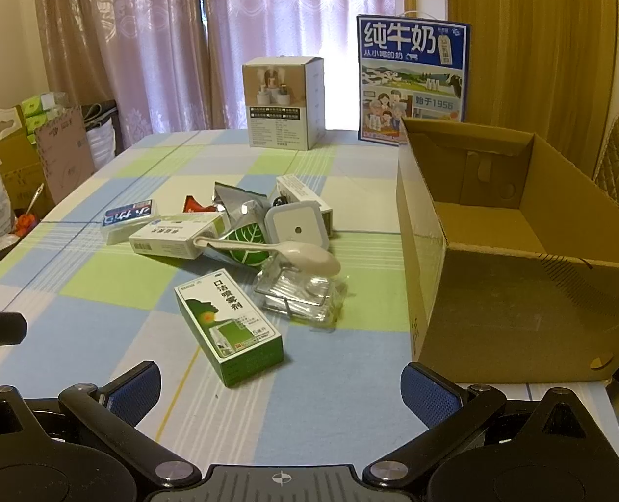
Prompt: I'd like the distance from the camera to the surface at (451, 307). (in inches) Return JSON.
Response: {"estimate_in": 8.9}

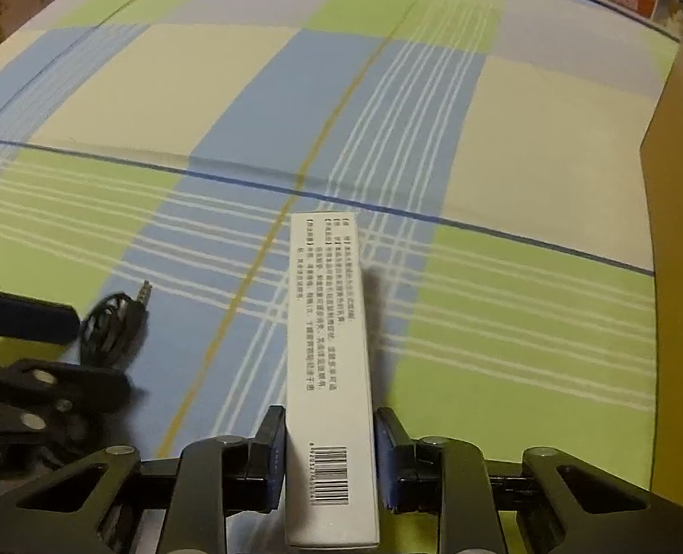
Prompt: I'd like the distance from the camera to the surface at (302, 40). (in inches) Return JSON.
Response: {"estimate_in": 13.4}

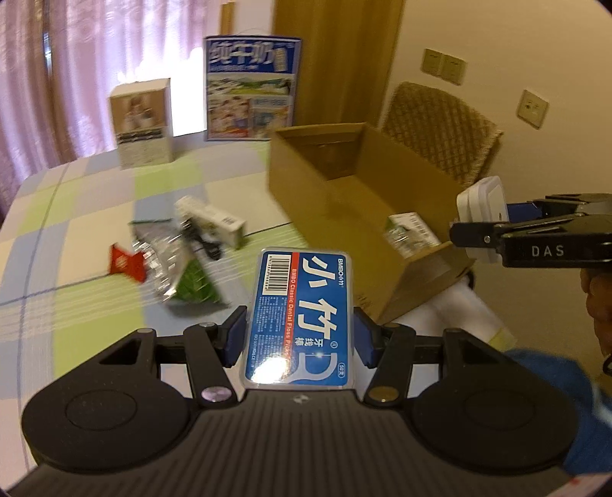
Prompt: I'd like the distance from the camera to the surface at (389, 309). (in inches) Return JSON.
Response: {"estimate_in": 12.3}

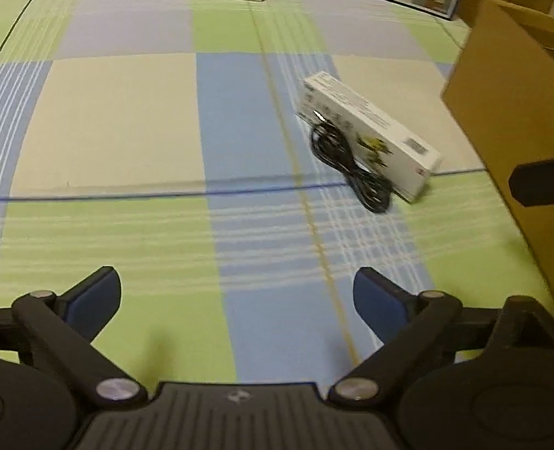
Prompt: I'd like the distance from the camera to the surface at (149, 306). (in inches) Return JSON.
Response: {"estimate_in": 8.8}

